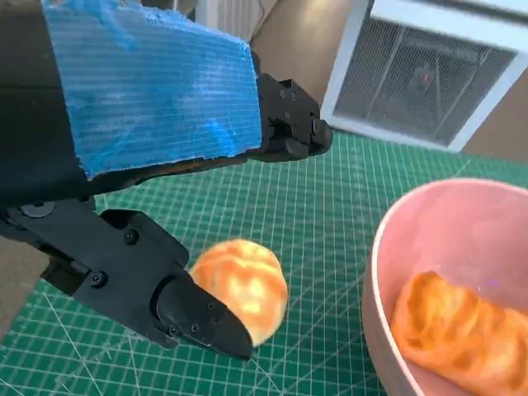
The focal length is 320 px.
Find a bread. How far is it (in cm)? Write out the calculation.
Pixel: (239, 271)
Edges: (214, 245), (281, 319)
Apparent size = √((281 - 214)² + (319 - 245)²) = 100 px
Physical size ≈ 6.9 cm
Depth = focal length · physical size / apparent size = 320 · 6.9 / 100 = 22.1 cm
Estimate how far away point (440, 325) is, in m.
0.202
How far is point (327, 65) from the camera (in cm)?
170.6
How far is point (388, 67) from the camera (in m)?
1.119
